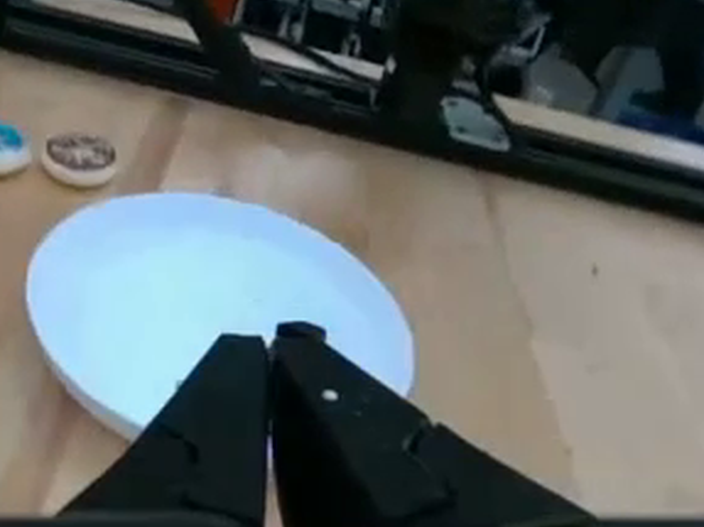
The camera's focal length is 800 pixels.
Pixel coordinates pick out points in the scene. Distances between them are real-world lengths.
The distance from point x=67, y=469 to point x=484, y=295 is 292 millimetres.
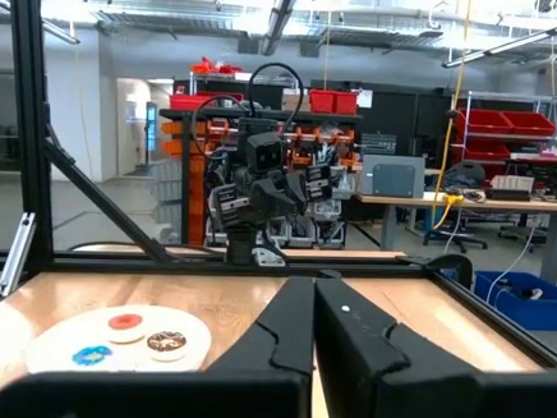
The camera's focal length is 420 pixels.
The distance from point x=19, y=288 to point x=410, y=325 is 602 millimetres.
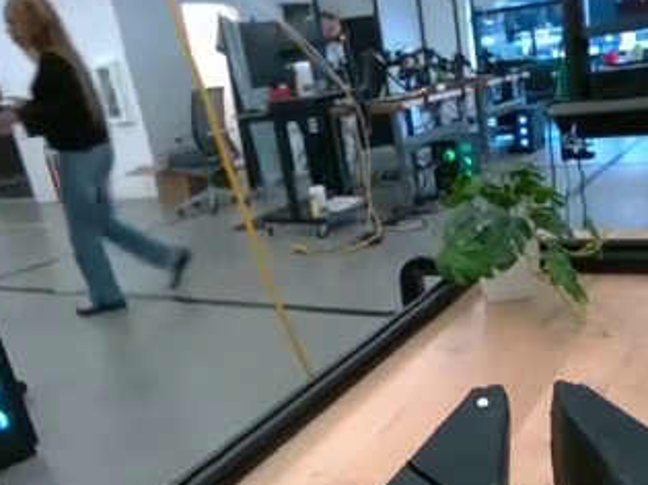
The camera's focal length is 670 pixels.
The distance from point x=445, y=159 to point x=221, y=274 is 1590 millimetres.
